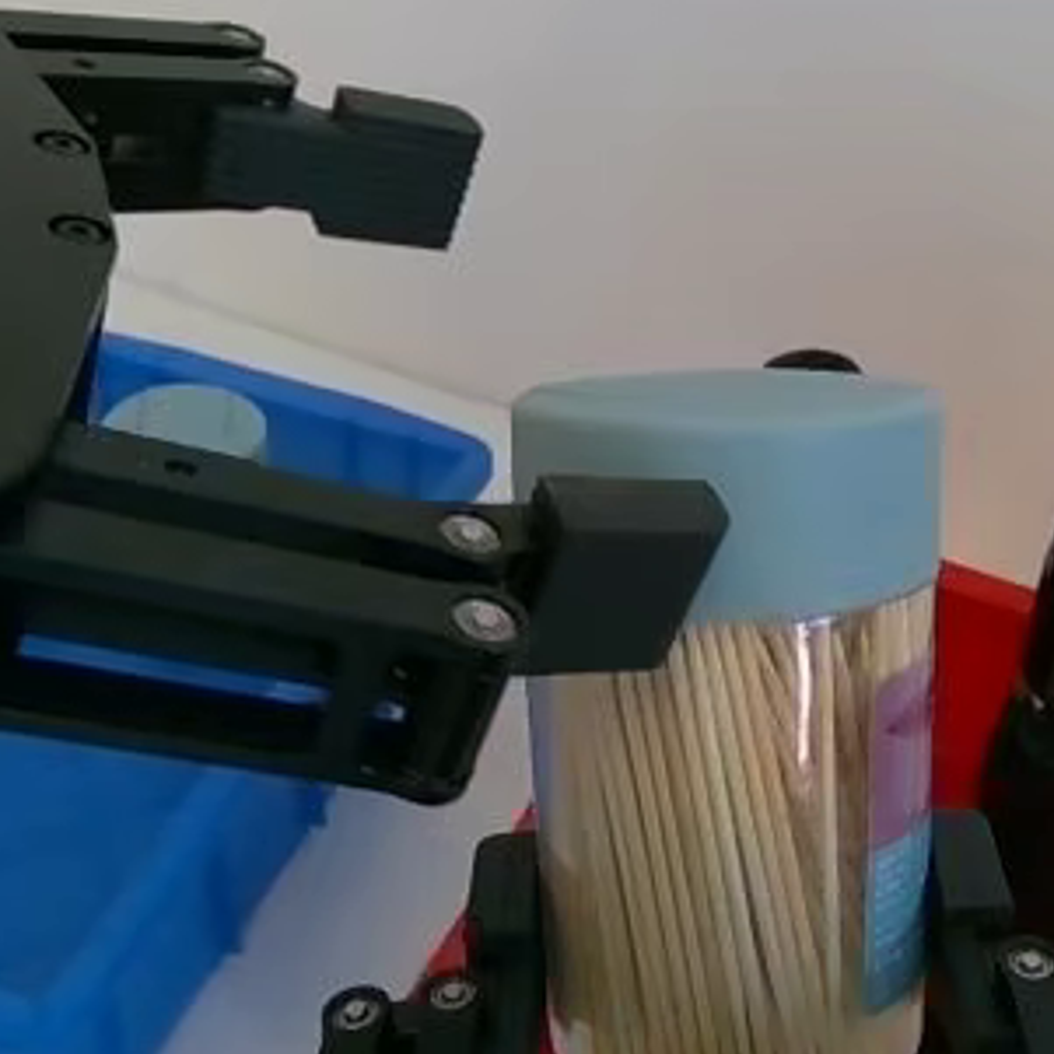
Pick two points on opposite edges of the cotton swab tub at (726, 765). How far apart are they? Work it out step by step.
Actual size ~ 3.7 cm
Edge pixels: (535, 765), (929, 740)
Apparent size = sqrt((929 - 535)**2 + (765 - 740)**2) = 395 px
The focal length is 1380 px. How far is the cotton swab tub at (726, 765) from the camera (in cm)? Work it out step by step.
Distance = focal length * actual size / apparent size = 1380 * 3.7 / 395 = 12.9 cm
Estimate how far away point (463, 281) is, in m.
0.571
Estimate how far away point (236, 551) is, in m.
0.117
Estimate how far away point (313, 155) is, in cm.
17.2
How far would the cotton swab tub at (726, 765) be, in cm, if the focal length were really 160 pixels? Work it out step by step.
Distance = focal length * actual size / apparent size = 160 * 3.7 / 395 = 1.5 cm
